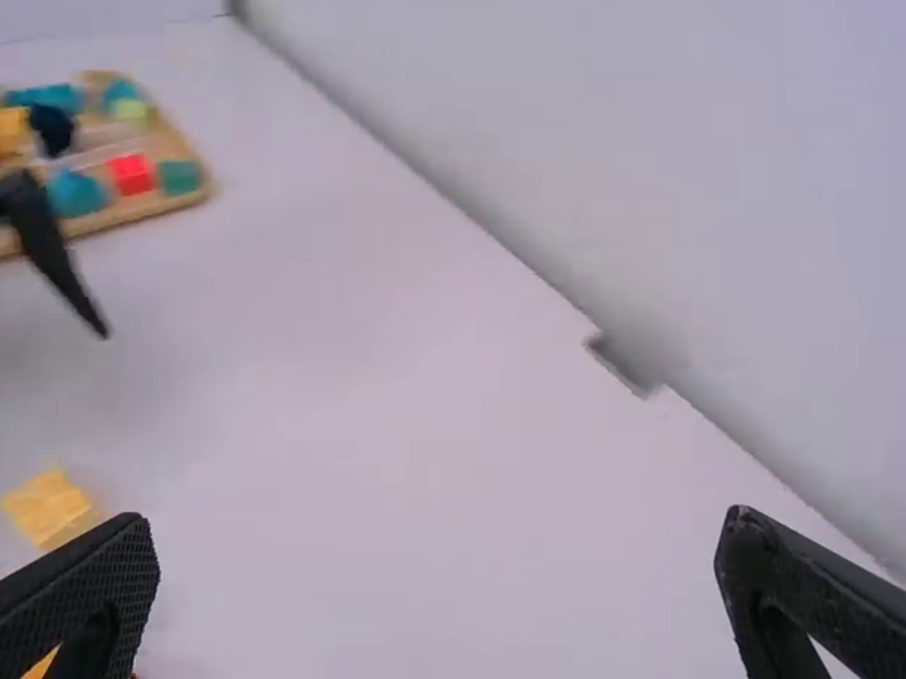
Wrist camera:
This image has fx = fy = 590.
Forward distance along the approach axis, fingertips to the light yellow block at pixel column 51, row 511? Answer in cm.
17.1 centimetres.
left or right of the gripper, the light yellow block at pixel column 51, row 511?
Left.
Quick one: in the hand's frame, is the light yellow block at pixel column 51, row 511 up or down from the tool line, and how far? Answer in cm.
Down by 15.7 centimetres.
